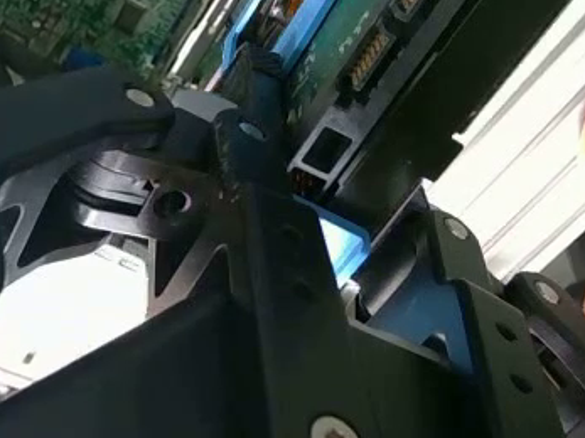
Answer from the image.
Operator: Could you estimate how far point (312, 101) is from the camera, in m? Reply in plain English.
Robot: 0.13 metres, roughly.
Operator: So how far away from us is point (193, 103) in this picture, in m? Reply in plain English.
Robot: 0.13 metres, roughly.
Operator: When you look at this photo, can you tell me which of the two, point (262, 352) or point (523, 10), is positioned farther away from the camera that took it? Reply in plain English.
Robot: Point (523, 10) is the farther one.
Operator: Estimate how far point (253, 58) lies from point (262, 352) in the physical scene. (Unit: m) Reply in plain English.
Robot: They're about 0.09 metres apart.
